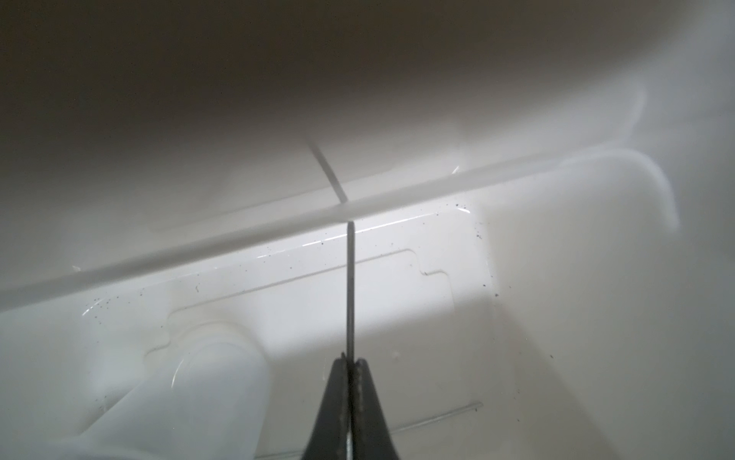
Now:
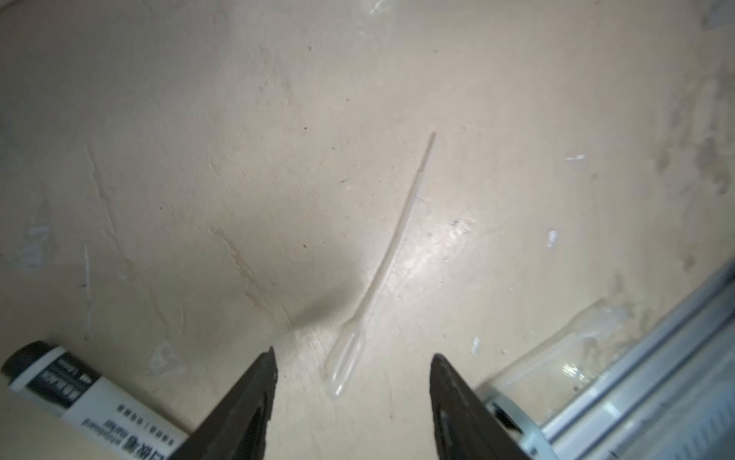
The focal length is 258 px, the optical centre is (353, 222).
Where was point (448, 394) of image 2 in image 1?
on the gripper
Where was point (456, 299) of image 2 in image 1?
out of view
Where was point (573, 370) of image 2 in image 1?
out of view
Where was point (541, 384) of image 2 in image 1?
out of view
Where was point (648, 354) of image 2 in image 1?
out of view
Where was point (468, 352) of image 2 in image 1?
out of view
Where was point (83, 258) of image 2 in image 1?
out of view
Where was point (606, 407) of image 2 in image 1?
out of view
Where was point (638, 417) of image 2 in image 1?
out of view
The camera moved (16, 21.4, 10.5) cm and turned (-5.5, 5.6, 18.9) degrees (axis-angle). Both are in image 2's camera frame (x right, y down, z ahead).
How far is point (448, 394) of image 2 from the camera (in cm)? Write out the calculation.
In image 1: it moves with the camera, so can't triangulate
Depth by eye ~ 7.5 cm
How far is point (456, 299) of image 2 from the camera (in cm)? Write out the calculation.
In image 1: out of view, so can't triangulate
Depth by eye ~ 15.4 cm
